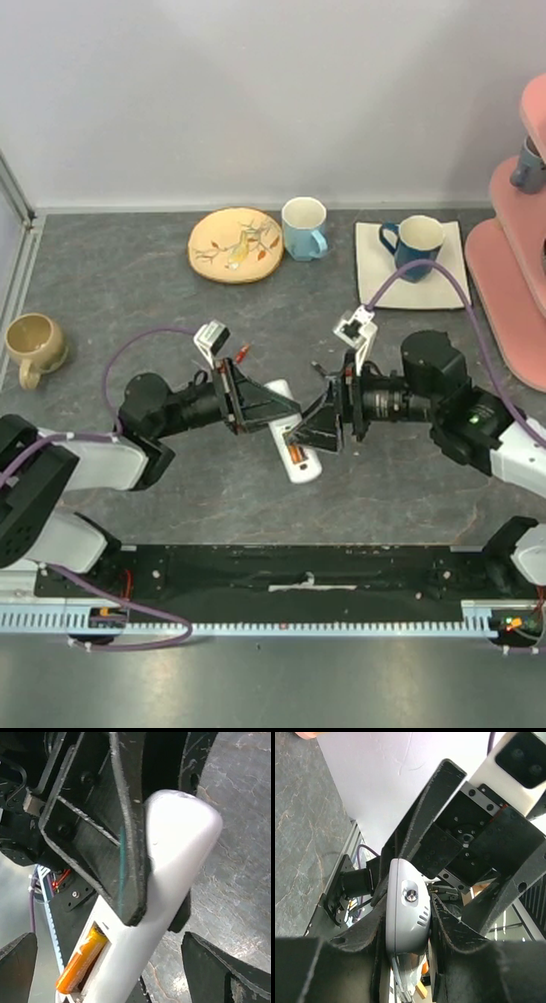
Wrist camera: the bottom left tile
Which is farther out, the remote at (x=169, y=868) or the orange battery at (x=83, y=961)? orange battery
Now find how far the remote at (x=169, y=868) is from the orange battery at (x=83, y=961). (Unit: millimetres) 69
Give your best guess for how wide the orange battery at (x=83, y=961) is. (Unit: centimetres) 1.1
